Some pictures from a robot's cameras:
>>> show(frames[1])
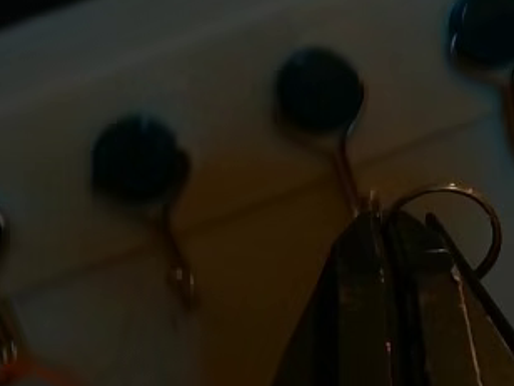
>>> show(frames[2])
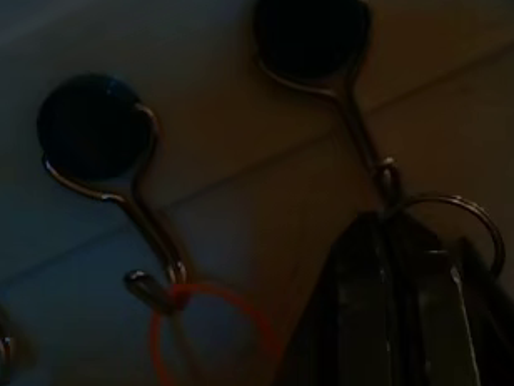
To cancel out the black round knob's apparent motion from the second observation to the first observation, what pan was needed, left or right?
Right.
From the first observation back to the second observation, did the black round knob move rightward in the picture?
No.
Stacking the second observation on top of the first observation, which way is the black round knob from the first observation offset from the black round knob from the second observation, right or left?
Right.
